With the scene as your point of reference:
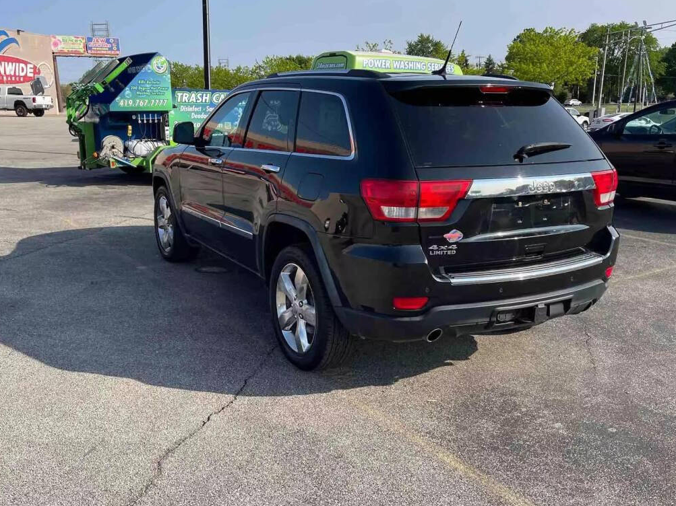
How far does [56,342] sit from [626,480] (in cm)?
366

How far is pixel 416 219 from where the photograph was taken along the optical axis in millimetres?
3433

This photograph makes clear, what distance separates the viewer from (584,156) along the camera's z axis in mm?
3993

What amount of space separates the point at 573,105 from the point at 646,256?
2217 inches

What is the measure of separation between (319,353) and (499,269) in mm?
1164

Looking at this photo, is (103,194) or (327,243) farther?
(103,194)

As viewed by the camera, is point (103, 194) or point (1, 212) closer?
point (1, 212)

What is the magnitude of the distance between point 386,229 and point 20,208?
816 centimetres

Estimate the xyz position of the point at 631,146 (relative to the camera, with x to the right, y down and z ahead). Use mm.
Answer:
(4265, -1550, 9727)

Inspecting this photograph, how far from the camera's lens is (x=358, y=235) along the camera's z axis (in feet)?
11.7

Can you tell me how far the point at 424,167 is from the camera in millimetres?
3456

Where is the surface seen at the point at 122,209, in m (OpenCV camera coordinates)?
(-3.19, -0.64, 9.96)

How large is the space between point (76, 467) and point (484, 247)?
7.53ft

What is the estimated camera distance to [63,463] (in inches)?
126

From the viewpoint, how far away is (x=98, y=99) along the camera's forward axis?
12267 millimetres

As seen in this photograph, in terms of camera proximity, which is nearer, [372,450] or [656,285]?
[372,450]

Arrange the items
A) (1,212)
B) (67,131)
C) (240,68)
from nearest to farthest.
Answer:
(1,212) < (67,131) < (240,68)

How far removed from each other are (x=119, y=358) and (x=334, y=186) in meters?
1.88

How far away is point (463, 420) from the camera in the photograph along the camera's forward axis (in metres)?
3.65

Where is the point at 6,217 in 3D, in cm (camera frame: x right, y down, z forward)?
(-450, -48, 914)

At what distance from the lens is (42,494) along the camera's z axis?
2953 mm

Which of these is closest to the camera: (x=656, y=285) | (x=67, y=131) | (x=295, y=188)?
(x=295, y=188)

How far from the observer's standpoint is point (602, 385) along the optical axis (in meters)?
4.10
